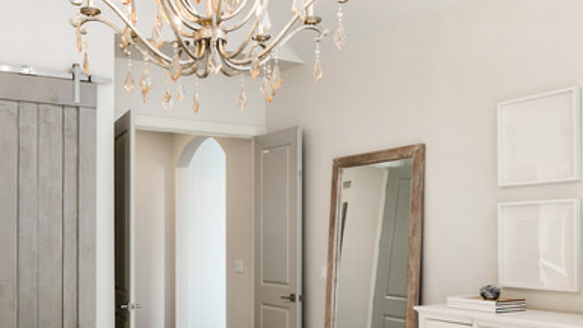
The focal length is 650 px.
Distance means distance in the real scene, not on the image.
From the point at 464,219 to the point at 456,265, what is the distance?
286 millimetres

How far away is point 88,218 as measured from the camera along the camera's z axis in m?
3.96

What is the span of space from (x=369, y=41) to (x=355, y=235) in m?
1.40

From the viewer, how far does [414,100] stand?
4.47 m

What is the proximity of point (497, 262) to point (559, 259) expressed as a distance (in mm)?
401

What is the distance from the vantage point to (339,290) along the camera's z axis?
4.89 meters

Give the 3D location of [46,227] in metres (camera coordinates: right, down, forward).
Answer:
(-1.49, 0.38, 3.82)

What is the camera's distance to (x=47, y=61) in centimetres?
396

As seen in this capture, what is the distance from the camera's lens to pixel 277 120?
577 centimetres

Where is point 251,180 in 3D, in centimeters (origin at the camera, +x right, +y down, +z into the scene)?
(-38, 16, 599)

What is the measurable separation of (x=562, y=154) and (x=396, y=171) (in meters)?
1.22

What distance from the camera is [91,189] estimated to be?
3987 millimetres

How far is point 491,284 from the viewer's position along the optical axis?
3853 mm

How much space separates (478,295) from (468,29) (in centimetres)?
159

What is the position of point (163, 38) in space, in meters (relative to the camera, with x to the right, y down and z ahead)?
(-0.92, -0.89, 4.65)

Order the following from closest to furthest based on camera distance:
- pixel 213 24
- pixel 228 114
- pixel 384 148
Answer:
pixel 213 24 → pixel 384 148 → pixel 228 114

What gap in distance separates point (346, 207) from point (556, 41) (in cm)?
188

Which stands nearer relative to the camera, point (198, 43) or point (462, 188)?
point (198, 43)

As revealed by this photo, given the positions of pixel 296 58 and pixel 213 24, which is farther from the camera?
pixel 296 58

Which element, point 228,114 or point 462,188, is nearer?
point 462,188

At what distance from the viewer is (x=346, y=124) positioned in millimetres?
5015

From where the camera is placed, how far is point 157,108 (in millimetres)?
5223

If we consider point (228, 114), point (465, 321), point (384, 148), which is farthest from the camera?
point (228, 114)
